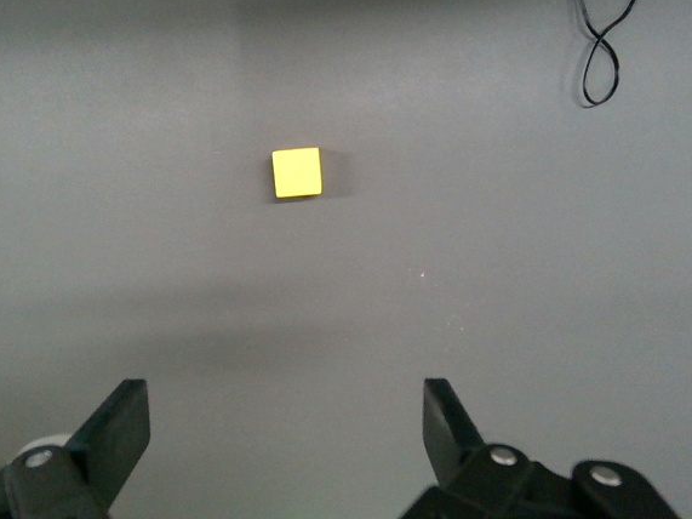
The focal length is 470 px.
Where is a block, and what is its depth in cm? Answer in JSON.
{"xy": [297, 166], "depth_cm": 51.3}
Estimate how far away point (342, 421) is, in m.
0.617
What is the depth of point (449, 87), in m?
0.538
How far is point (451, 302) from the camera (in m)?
0.582
